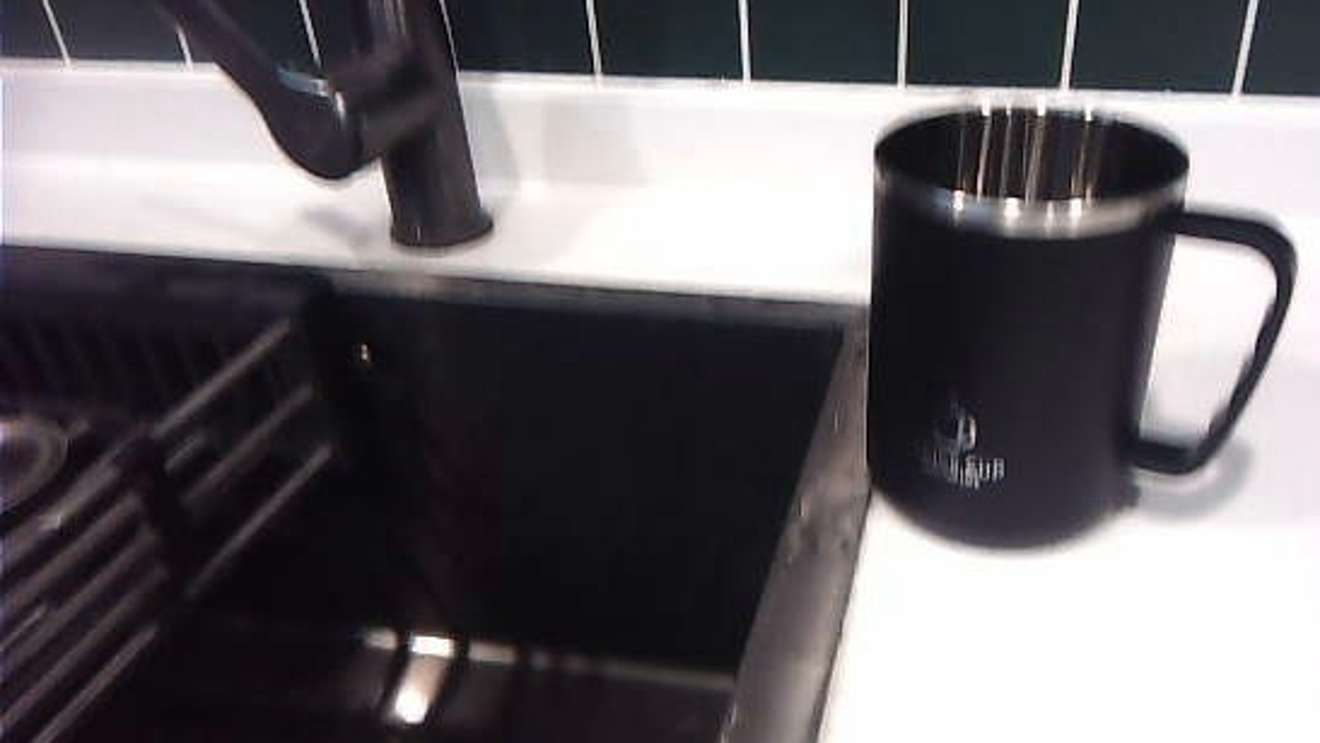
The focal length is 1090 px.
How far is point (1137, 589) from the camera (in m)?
0.317
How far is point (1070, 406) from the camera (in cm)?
30.4
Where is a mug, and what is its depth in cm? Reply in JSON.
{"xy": [1026, 324], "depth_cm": 28.9}
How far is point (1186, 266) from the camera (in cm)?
49.5
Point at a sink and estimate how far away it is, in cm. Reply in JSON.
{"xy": [582, 461], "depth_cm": 50.3}
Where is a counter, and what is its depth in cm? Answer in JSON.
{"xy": [1207, 703], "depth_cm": 28.2}
